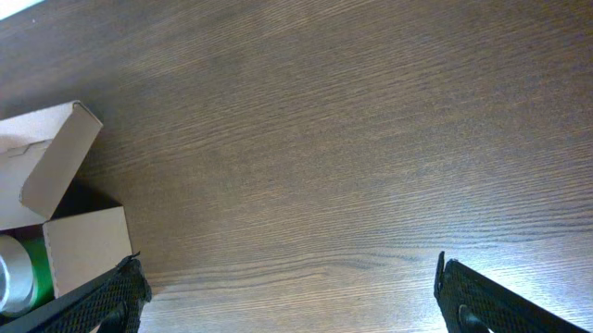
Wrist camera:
The distance from the camera to the surface at [336, 40] is 32.4 cm.
The distance between the lens and the surface at [274, 110] is 34.0 cm.
The surface at [422, 270] sits 31.4 cm from the camera.
When the surface at [110, 225] and the surface at [63, 228] are compared by camera distance, the farther is the surface at [110, 225].
The distance from the surface at [274, 110] to the surface at [110, 225] is 23.9 cm.
In terms of distance to the camera, between the surface at [197, 264] and the surface at [404, 13] the larger belongs to the surface at [197, 264].
